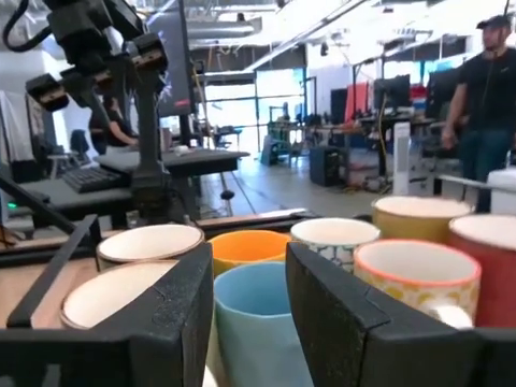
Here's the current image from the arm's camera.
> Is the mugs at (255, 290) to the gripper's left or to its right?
right
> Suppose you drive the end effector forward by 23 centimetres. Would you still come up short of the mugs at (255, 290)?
No
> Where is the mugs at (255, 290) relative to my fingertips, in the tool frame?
2.0 centimetres right, 12.8 centimetres down, 15.9 centimetres forward
